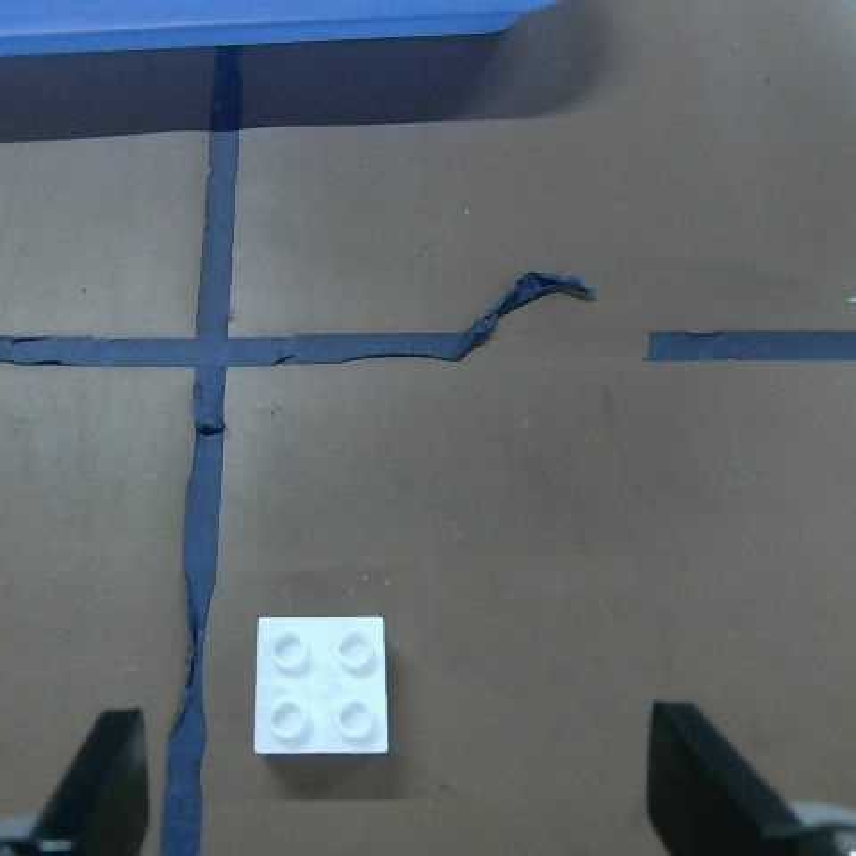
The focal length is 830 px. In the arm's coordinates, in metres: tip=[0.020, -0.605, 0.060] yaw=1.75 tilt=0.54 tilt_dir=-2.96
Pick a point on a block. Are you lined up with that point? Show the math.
Block: pixel (321, 667)
Going straight down, the gripper lands at: (383, 741)
Error right in the image ≈ -0.014 m
Error up in the image ≈ 0.017 m
Image right, in the arm's axes = (cos(yaw), sin(yaw)) = (cos(1.75), sin(1.75)) = (-0.178, 0.984)
Image up, in the arm's axes = (-sin(yaw), cos(yaw)) = (-0.984, -0.178)
Move = error right × image right + error up × image up = -0.014 × (-0.178, 0.984) + 0.017 × (-0.984, -0.178) = (-0.014, -0.017) m
New position = tip + move = (0.020, -0.605) + (-0.014, -0.017) = (0.006, -0.622) m
Distance to move = √((-0.014)² + (-0.017)²) = 0.022 m
Lined up (within 0.02 m)? 0.022 ≥ 0.02, so no
